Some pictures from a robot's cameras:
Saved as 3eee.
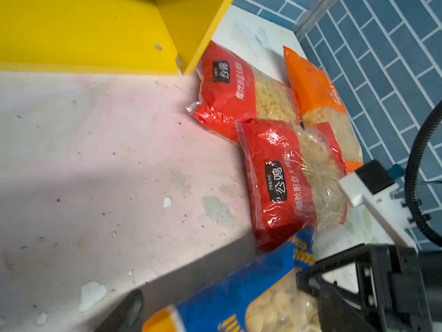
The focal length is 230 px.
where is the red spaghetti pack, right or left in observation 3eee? right
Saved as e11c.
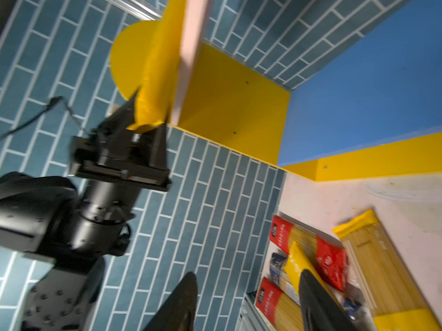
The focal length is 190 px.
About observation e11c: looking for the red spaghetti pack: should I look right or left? right
